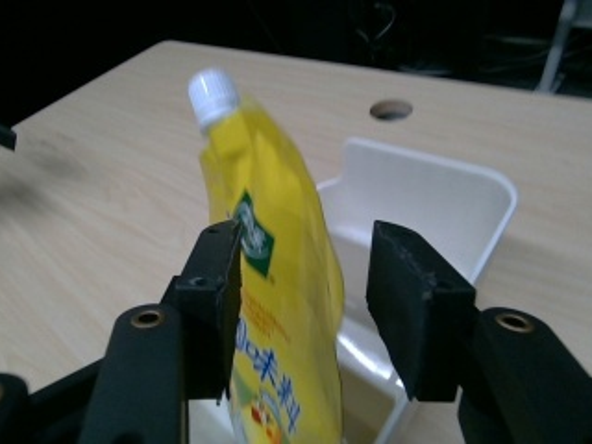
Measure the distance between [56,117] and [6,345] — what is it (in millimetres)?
441

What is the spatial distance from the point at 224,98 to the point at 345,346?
0.640ft

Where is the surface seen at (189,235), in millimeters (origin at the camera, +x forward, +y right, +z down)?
(385, -104, 13)

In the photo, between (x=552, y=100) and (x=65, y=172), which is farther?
(x=65, y=172)

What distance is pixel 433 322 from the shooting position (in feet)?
0.240

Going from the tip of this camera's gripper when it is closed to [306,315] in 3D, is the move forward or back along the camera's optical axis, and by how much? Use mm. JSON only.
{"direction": "forward", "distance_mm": 19}

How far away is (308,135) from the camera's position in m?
0.469

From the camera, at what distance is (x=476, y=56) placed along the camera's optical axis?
1.564 meters

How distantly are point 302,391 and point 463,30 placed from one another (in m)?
1.711

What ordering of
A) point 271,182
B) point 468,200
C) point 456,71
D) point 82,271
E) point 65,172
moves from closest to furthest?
point 271,182, point 468,200, point 82,271, point 65,172, point 456,71

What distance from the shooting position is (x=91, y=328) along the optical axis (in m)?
0.327

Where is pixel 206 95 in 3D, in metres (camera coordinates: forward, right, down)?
(0.161, -0.037, -0.052)

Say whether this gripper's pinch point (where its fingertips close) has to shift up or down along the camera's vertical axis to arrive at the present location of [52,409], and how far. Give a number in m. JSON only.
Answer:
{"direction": "down", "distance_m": 0.022}

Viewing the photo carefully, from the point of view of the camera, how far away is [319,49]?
1.554 meters

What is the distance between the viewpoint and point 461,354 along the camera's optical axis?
0.240 feet

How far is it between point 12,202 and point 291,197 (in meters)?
0.503

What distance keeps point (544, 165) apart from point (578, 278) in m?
0.126

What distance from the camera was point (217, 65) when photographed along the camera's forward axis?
658mm

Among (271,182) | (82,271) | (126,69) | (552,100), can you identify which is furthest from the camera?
(126,69)

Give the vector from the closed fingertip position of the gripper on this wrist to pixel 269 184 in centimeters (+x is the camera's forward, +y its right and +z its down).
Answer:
(1.5, -0.9, -1.9)

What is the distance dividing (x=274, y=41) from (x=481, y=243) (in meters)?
1.545

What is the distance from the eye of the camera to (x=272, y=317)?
0.138 metres

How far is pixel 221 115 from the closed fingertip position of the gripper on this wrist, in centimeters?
7.1

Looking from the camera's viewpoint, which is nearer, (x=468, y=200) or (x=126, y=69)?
(x=468, y=200)

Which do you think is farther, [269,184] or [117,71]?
[117,71]

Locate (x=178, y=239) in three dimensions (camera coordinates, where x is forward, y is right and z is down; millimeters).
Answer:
(385, -115, 17)

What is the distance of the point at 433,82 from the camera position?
509mm
